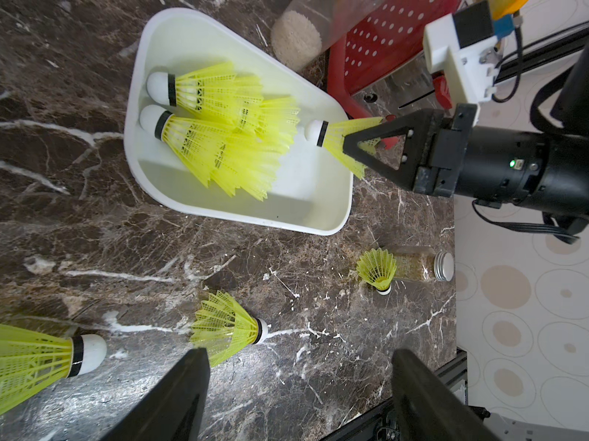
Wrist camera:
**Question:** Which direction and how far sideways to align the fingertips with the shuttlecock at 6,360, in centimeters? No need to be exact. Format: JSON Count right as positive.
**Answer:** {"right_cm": -18}

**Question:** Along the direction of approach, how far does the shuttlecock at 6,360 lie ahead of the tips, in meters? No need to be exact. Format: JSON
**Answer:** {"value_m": 0.03}

